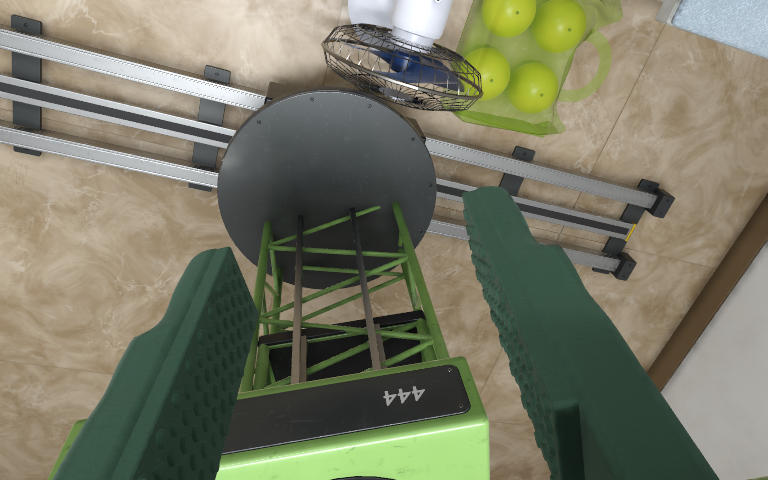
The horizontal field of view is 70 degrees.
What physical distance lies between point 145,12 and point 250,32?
232 mm

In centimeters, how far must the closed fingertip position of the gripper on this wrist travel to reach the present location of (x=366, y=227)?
113.4

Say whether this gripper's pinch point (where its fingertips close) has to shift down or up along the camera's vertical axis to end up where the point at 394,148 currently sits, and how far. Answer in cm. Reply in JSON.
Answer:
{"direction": "up", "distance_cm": 19.9}

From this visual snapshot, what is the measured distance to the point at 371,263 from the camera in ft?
4.36

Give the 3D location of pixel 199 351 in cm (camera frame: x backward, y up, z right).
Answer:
(-10.6, -2.2, -3.6)

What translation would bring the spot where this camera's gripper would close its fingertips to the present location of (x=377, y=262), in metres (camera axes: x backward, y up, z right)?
(-1.185, -0.055, -0.008)

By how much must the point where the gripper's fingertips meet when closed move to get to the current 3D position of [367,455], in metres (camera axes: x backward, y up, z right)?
(-0.288, -0.171, -0.005)

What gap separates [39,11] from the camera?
1.21 m

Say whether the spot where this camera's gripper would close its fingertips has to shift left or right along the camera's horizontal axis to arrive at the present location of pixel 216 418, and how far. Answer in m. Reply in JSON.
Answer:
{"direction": "left", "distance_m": 0.025}

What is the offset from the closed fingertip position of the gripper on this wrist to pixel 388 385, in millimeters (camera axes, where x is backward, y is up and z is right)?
(-328, -126, 12)

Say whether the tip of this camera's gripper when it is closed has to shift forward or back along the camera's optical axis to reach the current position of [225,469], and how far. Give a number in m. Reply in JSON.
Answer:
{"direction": "forward", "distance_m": 0.277}

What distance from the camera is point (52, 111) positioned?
1.32m

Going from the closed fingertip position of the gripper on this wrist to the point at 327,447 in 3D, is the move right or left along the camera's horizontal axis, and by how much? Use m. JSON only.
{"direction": "left", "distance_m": 0.037}

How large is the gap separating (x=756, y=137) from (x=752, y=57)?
9.65 inches

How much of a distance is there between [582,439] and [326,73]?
53.53 inches

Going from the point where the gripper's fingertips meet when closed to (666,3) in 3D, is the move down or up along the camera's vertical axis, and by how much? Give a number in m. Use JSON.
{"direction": "up", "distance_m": 0.253}

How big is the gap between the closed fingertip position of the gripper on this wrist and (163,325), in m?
0.06

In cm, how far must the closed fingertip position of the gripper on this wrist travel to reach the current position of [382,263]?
118.9

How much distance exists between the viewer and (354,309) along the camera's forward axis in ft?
5.63

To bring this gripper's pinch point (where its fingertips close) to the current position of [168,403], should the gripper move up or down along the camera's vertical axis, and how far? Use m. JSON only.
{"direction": "down", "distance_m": 0.027}
